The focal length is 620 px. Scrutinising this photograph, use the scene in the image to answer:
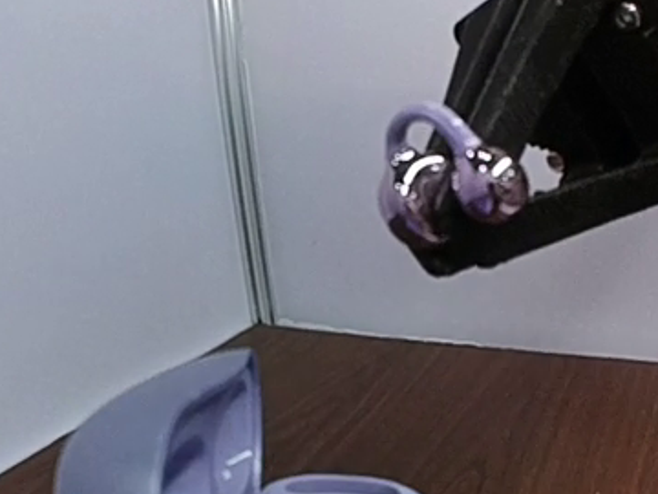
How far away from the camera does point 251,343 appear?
0.841m

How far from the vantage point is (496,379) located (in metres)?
0.638

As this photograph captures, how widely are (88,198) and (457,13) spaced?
49.8 cm

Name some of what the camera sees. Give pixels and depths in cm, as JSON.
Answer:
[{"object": "table", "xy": [646, 458], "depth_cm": 44.9}]

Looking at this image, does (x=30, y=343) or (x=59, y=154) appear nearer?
(x=30, y=343)

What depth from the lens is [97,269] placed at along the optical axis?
70.3 centimetres

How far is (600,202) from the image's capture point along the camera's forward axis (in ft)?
0.373

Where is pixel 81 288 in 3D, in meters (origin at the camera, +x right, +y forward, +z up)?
(-0.291, 0.682, -0.045)

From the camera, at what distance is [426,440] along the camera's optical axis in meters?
0.540

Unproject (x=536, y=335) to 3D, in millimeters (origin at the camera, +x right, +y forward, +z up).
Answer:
(267, 755, -112)

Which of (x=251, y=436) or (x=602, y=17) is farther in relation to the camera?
(x=602, y=17)

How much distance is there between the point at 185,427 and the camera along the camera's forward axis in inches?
2.76

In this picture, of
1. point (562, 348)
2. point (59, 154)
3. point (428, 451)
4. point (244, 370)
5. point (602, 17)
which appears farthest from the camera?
point (562, 348)

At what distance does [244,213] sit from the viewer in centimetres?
93.2

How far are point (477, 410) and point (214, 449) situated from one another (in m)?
0.542

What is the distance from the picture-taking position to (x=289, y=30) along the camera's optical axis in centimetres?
84.1

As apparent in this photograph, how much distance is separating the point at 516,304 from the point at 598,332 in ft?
0.369

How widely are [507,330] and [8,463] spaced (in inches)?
24.75
